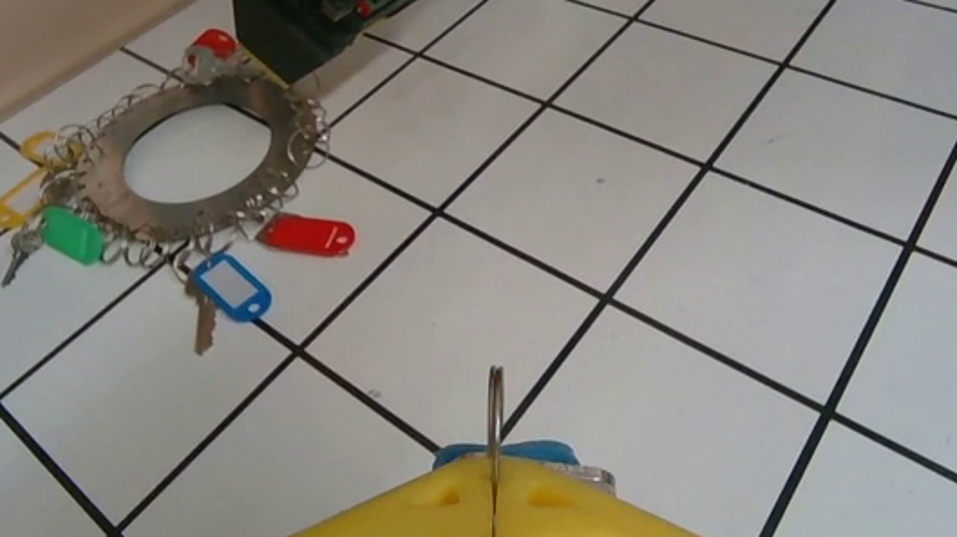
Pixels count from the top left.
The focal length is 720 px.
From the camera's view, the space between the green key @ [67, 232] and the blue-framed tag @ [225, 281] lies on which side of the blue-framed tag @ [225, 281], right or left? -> left
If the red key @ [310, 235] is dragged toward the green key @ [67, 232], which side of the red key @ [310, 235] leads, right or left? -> left
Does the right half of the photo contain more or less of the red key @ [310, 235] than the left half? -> less
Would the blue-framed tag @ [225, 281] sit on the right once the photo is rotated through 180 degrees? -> yes
